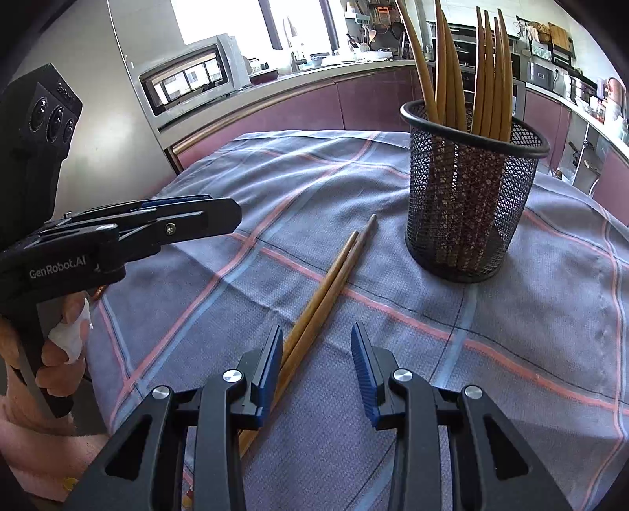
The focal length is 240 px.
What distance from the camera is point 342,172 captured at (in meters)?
0.237

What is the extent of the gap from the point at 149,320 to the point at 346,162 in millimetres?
262

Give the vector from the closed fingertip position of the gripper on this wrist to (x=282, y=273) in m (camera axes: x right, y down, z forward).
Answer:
(-0.025, -0.035, 0.043)

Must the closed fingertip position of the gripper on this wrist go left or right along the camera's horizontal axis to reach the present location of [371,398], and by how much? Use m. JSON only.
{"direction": "right", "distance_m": 0.018}

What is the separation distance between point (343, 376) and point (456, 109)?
178 millimetres

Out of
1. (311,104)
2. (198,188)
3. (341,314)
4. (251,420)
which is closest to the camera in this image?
(251,420)

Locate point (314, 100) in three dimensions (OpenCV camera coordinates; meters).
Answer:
(-0.006, -0.637, 0.730)

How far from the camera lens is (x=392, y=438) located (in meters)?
0.092

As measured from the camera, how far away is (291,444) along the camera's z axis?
0.099m

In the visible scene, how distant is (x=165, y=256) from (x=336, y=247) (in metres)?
0.177

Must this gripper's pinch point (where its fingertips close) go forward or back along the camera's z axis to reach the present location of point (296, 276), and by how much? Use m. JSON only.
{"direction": "forward", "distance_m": 0.038}

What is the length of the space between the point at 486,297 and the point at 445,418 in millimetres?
95

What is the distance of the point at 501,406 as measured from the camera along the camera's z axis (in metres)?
0.082

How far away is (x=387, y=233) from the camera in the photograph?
17.6 centimetres

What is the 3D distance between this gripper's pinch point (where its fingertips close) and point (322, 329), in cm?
1.0

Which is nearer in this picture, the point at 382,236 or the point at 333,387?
the point at 333,387

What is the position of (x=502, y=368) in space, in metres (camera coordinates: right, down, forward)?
(0.101, 0.052, 0.094)

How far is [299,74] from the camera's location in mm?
633

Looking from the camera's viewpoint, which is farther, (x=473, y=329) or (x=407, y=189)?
(x=407, y=189)

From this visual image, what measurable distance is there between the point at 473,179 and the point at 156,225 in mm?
140

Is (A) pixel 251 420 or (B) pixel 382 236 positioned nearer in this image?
(A) pixel 251 420

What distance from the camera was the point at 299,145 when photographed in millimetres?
311

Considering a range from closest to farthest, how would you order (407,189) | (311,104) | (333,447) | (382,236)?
1. (333,447)
2. (382,236)
3. (407,189)
4. (311,104)

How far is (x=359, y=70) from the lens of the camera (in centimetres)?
82.8

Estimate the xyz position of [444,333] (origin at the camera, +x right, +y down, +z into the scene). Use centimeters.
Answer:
(7.2, 3.5, 11.8)

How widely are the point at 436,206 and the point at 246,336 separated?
13.7 centimetres

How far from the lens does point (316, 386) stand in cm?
11.8
